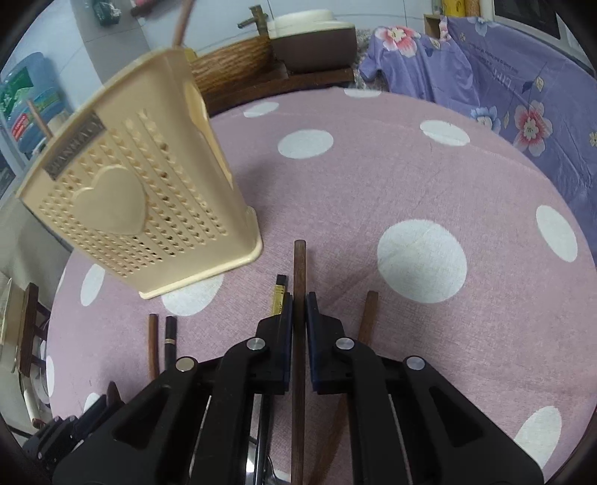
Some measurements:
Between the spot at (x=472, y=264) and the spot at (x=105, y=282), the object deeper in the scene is the spot at (x=105, y=282).
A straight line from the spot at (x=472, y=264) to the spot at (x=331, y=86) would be 23.8 inches long.
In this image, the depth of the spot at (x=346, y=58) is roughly 17.7 inches.
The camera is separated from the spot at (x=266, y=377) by 2.5 inches.
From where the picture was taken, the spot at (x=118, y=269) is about 5.6 inches away.
